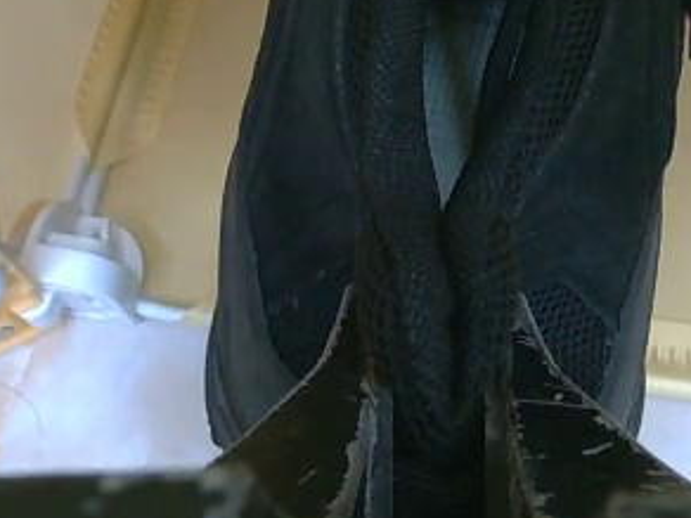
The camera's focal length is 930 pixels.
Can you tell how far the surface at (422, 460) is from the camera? Approximately 10.5 centimetres
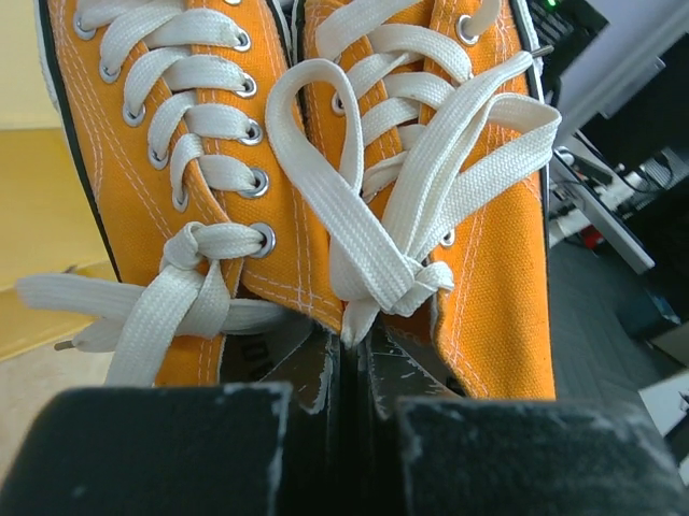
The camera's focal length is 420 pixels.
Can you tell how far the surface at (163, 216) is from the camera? Approximately 12.1 centimetres
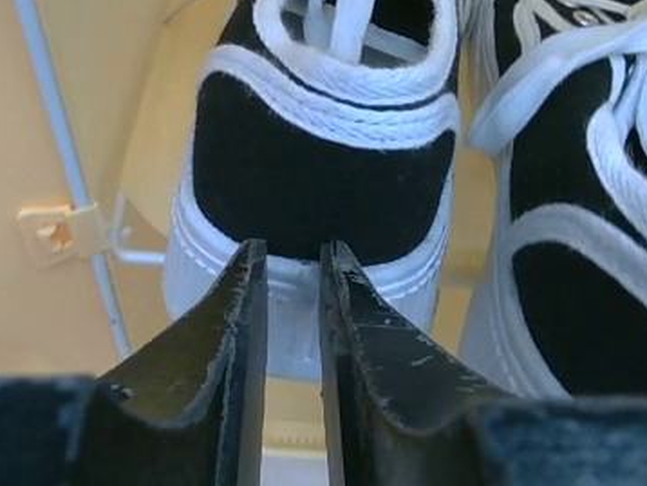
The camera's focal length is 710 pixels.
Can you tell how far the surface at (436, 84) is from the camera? Approximately 14.6 centimetres
